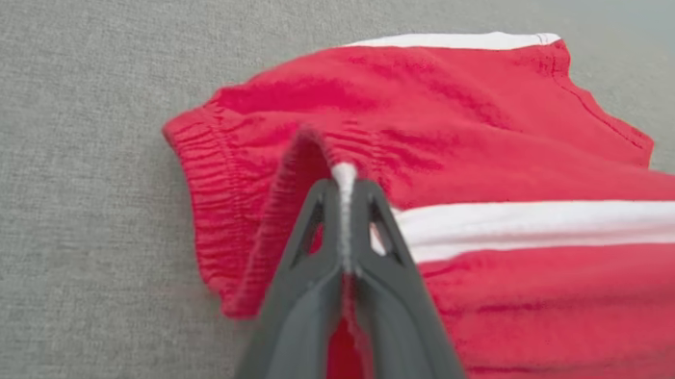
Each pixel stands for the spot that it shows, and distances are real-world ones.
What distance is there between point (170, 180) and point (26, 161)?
0.174 feet

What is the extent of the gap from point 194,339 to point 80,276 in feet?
0.150

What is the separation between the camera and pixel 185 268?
185mm

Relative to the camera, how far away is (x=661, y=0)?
857 millimetres

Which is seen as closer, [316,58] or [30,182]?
[30,182]

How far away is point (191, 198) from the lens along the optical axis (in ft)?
0.654

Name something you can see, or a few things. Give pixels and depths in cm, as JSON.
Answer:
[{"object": "garment", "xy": [454, 79], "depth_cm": 28.4}]

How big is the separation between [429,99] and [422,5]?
0.393 feet

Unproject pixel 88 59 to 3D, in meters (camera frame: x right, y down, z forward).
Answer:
(-0.115, -0.060, 0.217)

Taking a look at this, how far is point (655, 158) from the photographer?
13.91 inches

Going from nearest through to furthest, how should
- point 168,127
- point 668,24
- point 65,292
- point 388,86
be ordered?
point 65,292 → point 168,127 → point 388,86 → point 668,24

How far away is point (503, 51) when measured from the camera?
34.0 cm

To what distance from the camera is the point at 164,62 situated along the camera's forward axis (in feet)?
0.758

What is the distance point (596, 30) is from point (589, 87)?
0.455 ft

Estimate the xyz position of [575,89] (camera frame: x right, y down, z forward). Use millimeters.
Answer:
(187, -78, 357)

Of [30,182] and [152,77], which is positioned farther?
[152,77]

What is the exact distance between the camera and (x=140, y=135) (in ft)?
0.676

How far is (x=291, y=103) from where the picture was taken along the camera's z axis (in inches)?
8.98
